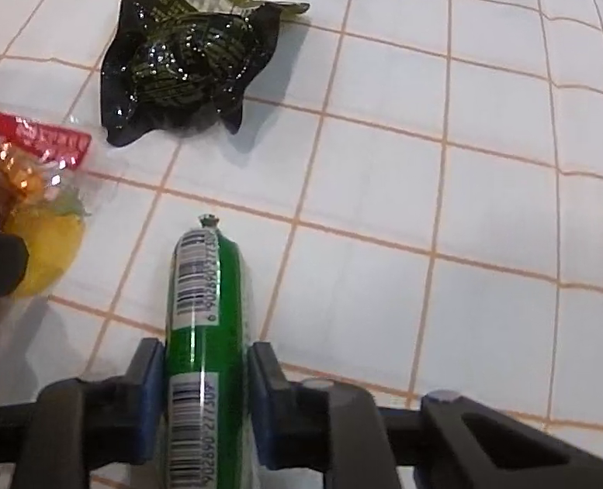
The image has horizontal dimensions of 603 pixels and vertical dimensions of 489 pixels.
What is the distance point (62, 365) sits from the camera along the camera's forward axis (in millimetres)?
162

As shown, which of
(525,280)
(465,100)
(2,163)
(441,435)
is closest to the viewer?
(441,435)

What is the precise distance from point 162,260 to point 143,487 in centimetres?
7.3

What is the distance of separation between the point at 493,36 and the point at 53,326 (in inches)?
8.60

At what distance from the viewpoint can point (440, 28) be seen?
24.3 centimetres

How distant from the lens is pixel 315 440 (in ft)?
0.311

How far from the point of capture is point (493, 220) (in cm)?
19.8

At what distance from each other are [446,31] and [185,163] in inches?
5.24

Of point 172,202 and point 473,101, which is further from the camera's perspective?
point 473,101

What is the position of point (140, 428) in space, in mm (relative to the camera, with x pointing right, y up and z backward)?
(-26, -31, -92)

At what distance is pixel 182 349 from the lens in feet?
0.428

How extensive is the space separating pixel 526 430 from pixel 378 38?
0.634 ft

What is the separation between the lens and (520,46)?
0.241 meters

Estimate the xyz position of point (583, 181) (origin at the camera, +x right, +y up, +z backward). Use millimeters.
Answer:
(112, 23, -209)

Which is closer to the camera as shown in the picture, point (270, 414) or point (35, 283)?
point (270, 414)

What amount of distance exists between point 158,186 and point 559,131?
0.160 m

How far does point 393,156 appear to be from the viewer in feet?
0.680

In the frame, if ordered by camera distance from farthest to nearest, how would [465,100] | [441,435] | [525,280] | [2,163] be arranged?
[465,100] → [525,280] → [2,163] → [441,435]

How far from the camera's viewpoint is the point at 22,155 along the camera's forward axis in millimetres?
165

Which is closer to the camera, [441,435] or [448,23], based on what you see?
[441,435]

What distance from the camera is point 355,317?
0.178 metres

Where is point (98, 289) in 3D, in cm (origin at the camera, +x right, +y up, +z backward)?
(-6.3, -1.5, -17.4)

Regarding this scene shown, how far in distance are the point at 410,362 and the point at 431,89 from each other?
0.112 metres
